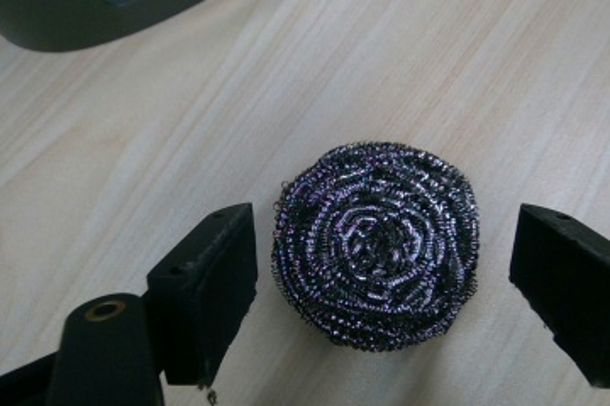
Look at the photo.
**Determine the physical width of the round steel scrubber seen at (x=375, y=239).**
5.3 cm

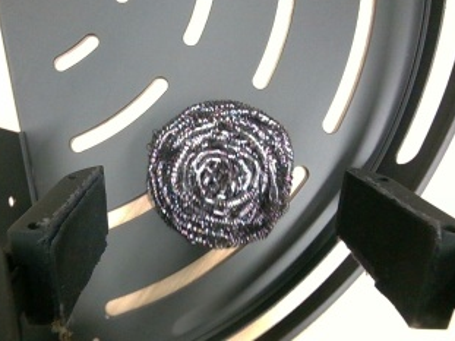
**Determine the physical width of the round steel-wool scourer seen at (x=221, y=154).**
5.4 cm

